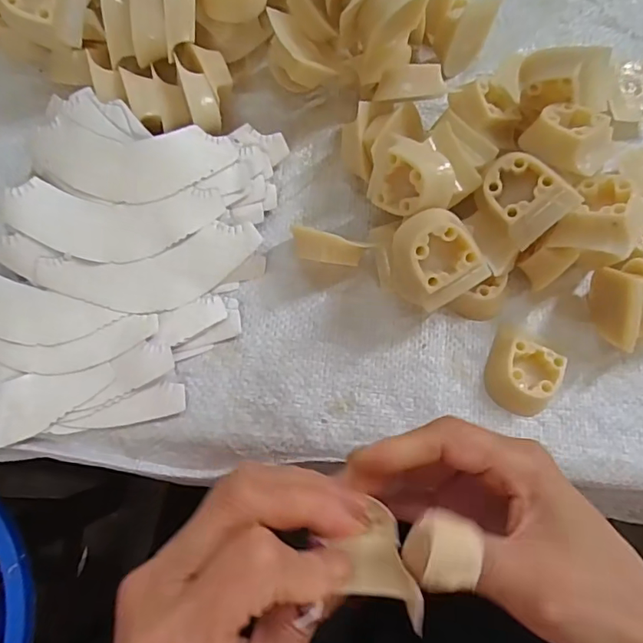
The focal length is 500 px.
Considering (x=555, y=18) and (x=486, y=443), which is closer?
(x=486, y=443)

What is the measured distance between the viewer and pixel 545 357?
0.272 metres

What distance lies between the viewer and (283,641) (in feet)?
0.557

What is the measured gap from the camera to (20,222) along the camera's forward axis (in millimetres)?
257

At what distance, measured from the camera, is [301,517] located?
169 mm

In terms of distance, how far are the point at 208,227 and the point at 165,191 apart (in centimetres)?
2.9

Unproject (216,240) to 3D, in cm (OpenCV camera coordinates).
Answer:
(-5.8, -4.5, 27.4)

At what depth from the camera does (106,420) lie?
25.9 cm

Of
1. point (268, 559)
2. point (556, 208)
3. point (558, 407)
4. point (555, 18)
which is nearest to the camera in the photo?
point (268, 559)

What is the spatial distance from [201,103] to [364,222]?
0.379 ft

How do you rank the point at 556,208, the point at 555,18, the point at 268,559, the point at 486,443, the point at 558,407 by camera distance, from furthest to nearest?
the point at 555,18 → the point at 558,407 → the point at 556,208 → the point at 486,443 → the point at 268,559

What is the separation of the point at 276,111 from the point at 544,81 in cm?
15.8

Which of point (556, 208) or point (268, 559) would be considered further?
point (556, 208)

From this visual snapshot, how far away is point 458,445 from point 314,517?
0.063 metres

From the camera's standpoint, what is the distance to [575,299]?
301 millimetres

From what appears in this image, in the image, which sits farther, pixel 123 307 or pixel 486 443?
pixel 123 307

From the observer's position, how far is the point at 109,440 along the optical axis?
26.2 cm

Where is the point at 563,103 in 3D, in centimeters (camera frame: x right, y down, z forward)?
(12.8, -11.6, 26.8)

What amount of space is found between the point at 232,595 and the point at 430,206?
19.3cm

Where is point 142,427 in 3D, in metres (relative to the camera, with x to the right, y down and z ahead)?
(-0.095, 0.056, 0.263)

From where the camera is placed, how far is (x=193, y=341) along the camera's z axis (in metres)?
0.270

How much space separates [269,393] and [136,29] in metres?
0.210

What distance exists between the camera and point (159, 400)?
0.857 ft
